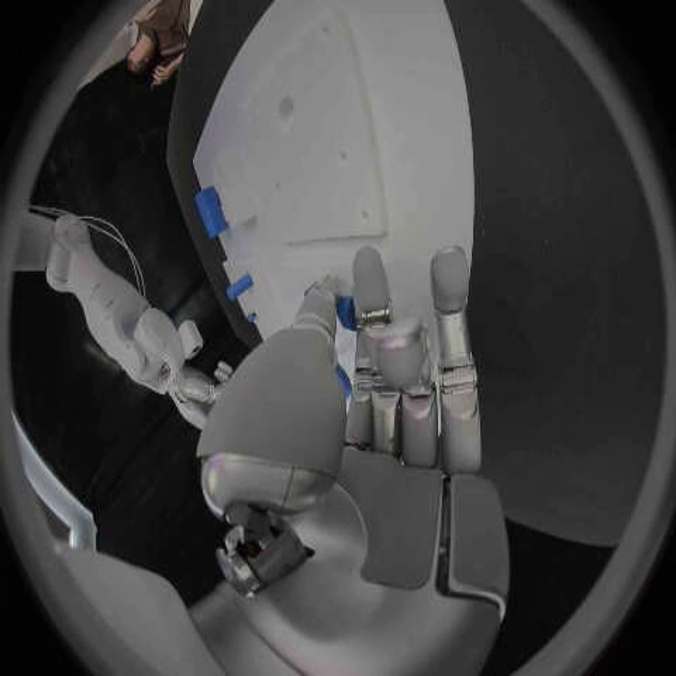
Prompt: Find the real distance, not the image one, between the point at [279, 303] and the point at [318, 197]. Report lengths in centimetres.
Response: 15.1 centimeters

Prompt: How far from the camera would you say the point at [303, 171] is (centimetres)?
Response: 12.2 centimeters

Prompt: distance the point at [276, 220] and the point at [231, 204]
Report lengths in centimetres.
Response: 9.4 centimeters

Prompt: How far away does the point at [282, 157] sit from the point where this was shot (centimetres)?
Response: 12.4 centimeters

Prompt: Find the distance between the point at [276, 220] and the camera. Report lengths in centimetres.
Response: 16.9 centimeters

